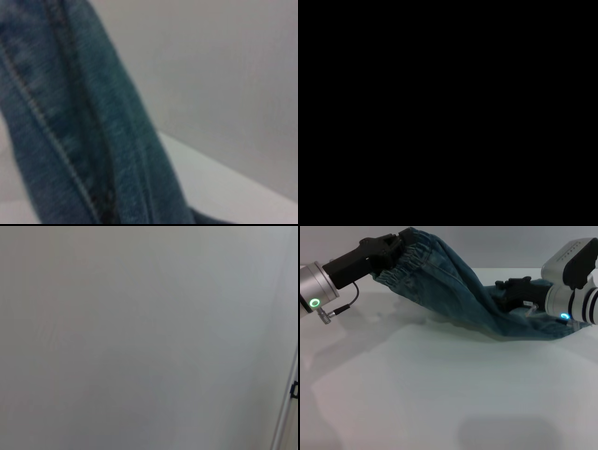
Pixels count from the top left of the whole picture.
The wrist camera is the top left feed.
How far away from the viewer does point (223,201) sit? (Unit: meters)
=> 0.332 meters.
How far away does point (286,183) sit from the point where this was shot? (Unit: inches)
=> 13.3 inches.
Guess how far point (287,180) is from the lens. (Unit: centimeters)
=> 33.5 centimeters.
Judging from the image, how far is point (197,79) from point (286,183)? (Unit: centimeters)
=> 16.6 centimeters.
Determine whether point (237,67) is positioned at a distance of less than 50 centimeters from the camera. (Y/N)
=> Y.
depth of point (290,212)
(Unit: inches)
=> 12.4 inches.
